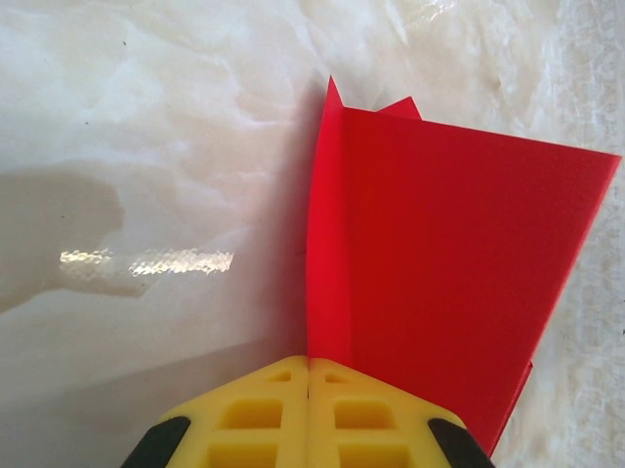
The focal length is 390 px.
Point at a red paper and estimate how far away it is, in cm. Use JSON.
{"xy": [447, 231], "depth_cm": 10.3}
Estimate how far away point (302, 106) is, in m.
0.115
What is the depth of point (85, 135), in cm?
7.7
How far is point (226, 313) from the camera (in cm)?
9.7
